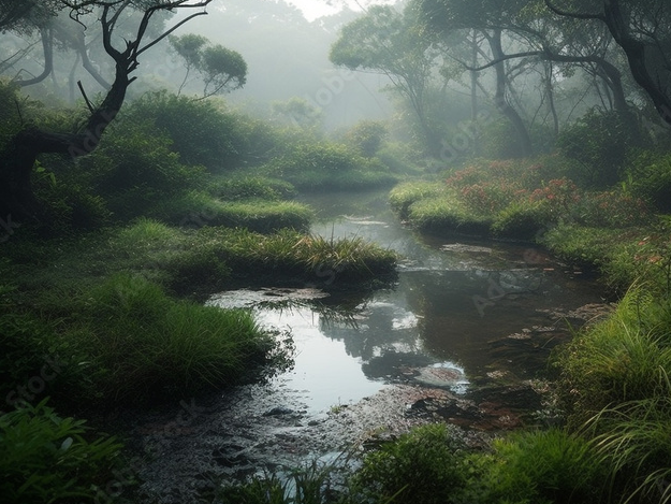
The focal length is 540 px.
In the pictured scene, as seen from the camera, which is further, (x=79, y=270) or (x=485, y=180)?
(x=485, y=180)

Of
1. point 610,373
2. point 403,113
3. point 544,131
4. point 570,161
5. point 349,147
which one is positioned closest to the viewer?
point 610,373

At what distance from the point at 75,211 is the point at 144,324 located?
5.95m

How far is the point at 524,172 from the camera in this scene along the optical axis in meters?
18.0

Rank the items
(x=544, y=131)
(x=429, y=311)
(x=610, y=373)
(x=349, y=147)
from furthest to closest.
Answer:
(x=349, y=147), (x=544, y=131), (x=429, y=311), (x=610, y=373)

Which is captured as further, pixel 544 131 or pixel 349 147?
pixel 349 147

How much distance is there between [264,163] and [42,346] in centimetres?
2097

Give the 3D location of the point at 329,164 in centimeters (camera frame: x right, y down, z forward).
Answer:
(-22, -401, 2482)

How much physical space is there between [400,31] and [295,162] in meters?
11.5

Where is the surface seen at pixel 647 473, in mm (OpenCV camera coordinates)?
(2034, 1446, 3299)

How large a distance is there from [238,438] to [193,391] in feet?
3.07

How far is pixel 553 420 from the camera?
455cm

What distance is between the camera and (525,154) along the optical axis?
23.7m

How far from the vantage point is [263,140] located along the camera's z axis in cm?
2778

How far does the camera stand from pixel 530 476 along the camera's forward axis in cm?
337

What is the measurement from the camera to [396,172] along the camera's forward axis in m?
28.6

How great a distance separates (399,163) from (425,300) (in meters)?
21.7

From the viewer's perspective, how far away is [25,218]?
10.3 meters

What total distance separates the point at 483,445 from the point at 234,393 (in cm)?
260

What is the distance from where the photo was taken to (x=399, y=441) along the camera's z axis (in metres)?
3.58

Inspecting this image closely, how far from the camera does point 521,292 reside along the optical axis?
8.52 metres

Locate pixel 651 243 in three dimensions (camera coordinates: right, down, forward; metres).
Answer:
(5.57, -0.15, 8.80)

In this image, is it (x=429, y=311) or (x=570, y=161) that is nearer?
(x=429, y=311)
